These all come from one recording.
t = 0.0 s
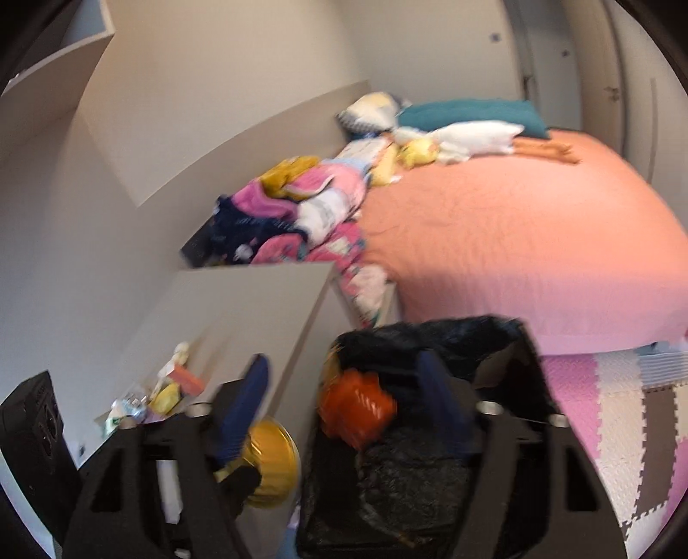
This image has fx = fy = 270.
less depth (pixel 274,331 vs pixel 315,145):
Pixel 274,331
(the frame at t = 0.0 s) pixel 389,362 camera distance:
44 cm
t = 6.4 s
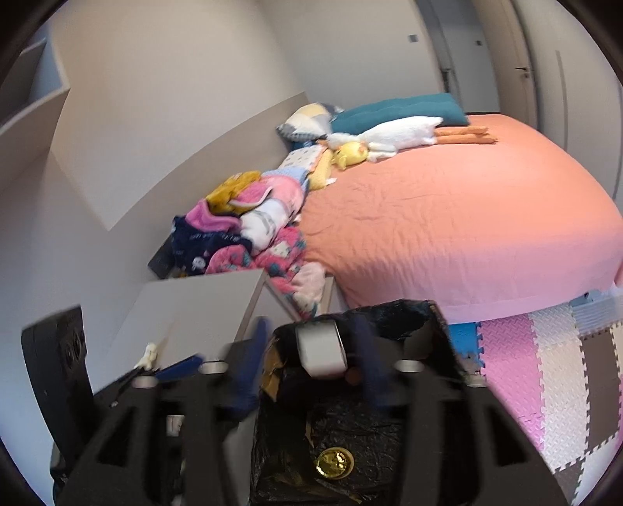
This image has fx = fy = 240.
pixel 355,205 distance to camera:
100 cm
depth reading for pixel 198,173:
89 cm
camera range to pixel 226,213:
68 cm
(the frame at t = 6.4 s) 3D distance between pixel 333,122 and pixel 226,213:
141 cm
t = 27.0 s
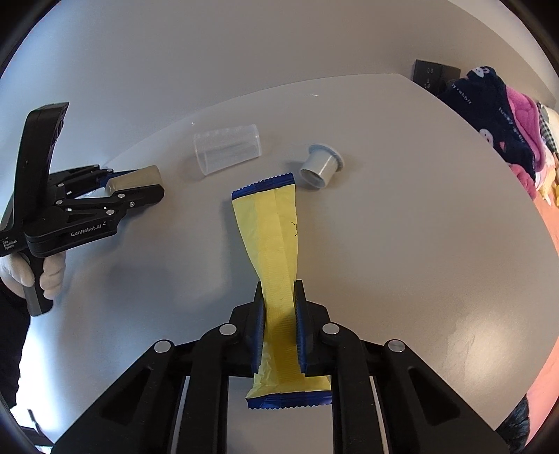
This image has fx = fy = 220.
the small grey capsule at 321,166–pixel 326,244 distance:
6 cm
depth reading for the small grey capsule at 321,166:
16 cm
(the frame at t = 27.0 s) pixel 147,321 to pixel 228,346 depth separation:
7 cm
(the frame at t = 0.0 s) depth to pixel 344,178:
91 cm
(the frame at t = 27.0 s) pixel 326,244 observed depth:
15 cm
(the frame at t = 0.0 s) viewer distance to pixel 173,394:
31 cm
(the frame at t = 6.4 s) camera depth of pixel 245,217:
80 cm
